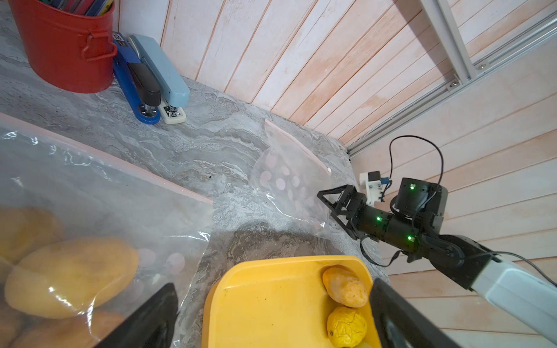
During a left-to-right gripper sweep in the camera's view, is the yellow potato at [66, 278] reached after or before the gripper's present spot?

Before.

If the plastic bag at [130, 225] slid sideways at a constant speed, which way, right or left, would get it out of the photo sooner?

Left.

Were the yellow potato moved across to the gripper's other side, would it appear left of the gripper in the image?

No.

If this photo were printed on thin paper and viewed from the front, which side would the plastic bag at [130, 225] be on, right or left?

Left.

